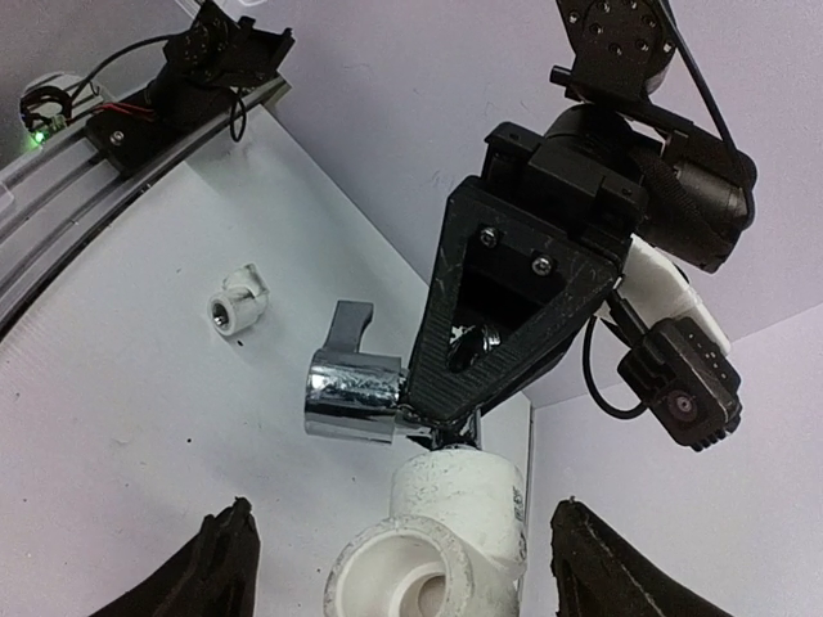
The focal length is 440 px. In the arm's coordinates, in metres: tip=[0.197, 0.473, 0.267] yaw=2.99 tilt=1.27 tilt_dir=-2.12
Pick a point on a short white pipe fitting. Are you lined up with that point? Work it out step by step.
Short white pipe fitting: pixel (446, 558)
Spot straight below the gripper: (412, 530)
Error right in the picture ≈ -0.003 m
Error up in the picture ≈ -0.008 m
Picture right, in the arm's axes = (cos(yaw), sin(yaw)) = (cos(2.99), sin(2.99)) = (-0.989, 0.151)
Picture up, in the arm's axes = (-sin(yaw), cos(yaw)) = (-0.151, -0.989)
Move = error right × picture right + error up × picture up = -0.003 × (-0.989, 0.151) + (-0.008) × (-0.151, -0.989) = (0.004, 0.007) m
Target = tip + move = (0.197, 0.473) + (0.004, 0.007) = (0.201, 0.480) m
Distance to move = √(0.004² + 0.007²) = 0.008 m
Lined up (within 0.02 m)? 0.008 < 0.02, so yes
